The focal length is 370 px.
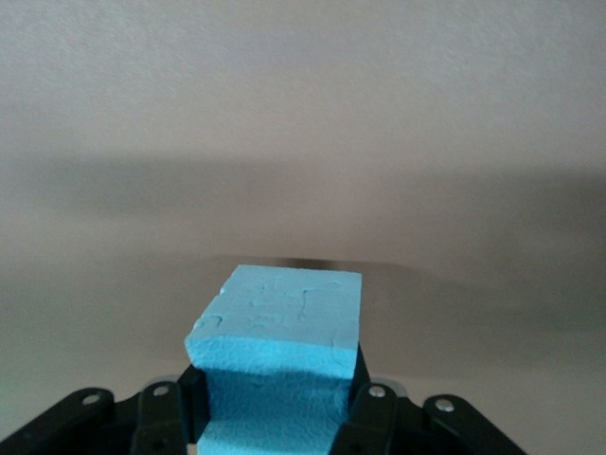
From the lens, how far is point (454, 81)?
16.7cm

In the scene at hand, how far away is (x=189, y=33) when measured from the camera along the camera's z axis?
0.170 metres

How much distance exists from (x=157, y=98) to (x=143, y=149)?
0.090 ft

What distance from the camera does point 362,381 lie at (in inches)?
4.89

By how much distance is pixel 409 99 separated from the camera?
170 millimetres

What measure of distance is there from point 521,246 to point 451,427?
126 millimetres

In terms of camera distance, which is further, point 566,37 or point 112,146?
point 112,146

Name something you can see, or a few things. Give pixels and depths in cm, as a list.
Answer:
- light blue block (279, 355): 11.4 cm

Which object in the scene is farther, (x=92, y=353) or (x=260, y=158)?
(x=92, y=353)

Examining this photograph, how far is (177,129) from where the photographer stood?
0.606ft

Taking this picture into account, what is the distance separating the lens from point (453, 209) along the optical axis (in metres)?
0.186

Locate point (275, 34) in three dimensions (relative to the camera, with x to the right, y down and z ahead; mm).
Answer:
(-14, -90, 167)

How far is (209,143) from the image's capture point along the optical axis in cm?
18.6

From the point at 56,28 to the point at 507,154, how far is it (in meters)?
0.225

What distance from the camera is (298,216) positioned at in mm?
194

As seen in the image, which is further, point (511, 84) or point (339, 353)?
point (511, 84)

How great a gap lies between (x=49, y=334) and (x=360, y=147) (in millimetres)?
226

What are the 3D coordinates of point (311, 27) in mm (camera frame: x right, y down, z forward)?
(2, -92, 164)
